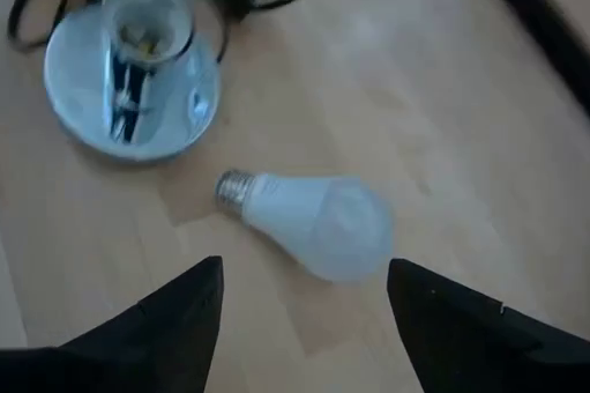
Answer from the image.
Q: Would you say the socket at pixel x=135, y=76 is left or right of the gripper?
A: I'm going with left.
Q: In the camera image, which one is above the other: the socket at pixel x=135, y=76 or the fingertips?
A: The socket at pixel x=135, y=76 appears above the fingertips in the camera image.
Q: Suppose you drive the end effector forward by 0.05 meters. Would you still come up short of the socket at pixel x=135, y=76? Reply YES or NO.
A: YES
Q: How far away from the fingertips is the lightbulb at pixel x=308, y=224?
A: It measures 8.9 centimeters.
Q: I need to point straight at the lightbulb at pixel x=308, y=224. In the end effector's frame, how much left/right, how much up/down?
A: You'd move 1.0 centimeters to the right and 2.3 centimeters down.
